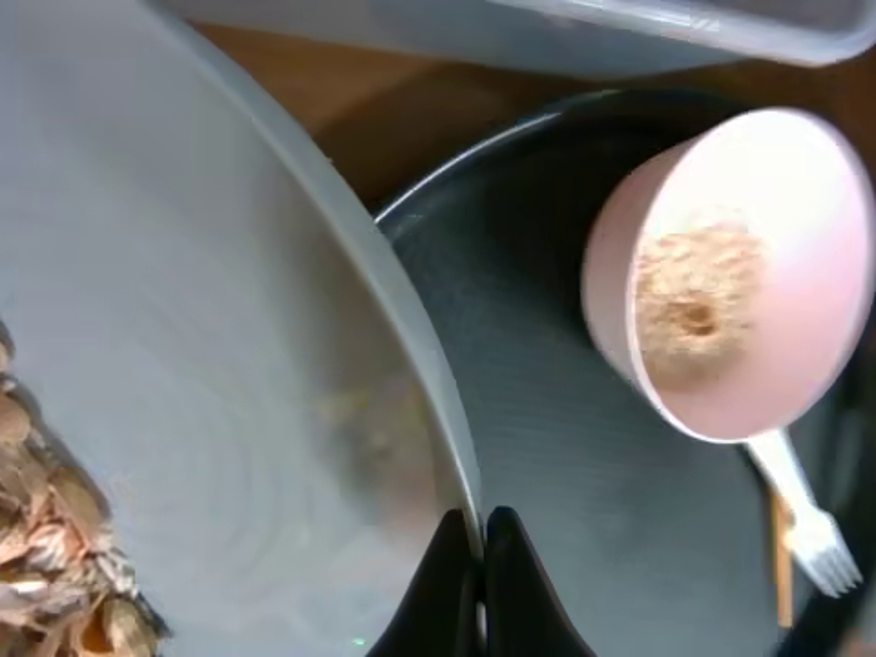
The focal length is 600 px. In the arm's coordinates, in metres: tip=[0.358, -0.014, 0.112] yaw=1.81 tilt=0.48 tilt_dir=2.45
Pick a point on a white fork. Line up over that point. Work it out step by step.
White fork: pixel (816, 544)
Spot straight below the gripper: (349, 371)
Gap right in the image ≈ 0.244 m
Gap up in the image ≈ -0.116 m
Image right, in the arm's axes = (cos(yaw), sin(yaw)) = (cos(1.81), sin(1.81)) = (-0.237, 0.972)
Image up, in the arm's axes = (-sin(yaw), cos(yaw)) = (-0.972, -0.237)
Move = gap right × image right + gap up × image up = 0.244 × (-0.237, 0.972) + (-0.116) × (-0.972, -0.237) = (0.055, 0.265) m
Target = tip + move = (0.358, -0.014) + (0.055, 0.265) = (0.413, 0.251) m
Distance to move = √(0.055² + 0.265²) = 0.271 m
Lined up before moving (within 0.02 m)? 0.271 ≥ 0.02, so no
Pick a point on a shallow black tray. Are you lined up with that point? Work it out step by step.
Shallow black tray: pixel (641, 504)
Spot straight below the gripper: (349, 371)
Gap right in the image ≈ 0.132 m
Gap up in the image ≈ -0.075 m
Image right, in the arm's axes = (cos(yaw), sin(yaw)) = (cos(1.81), sin(1.81)) = (-0.237, 0.972)
Image up, in the arm's axes = (-sin(yaw), cos(yaw)) = (-0.972, -0.237)
Move = gap right × image right + gap up × image up = 0.132 × (-0.237, 0.972) + (-0.075) × (-0.972, -0.237) = (0.042, 0.146) m
Target = tip + move = (0.358, -0.014) + (0.042, 0.146) = (0.400, 0.132) m
Distance to move = √(0.042² + 0.146²) = 0.152 m
Lined up (within 0.02 m)? 0.152 ≥ 0.02, so no
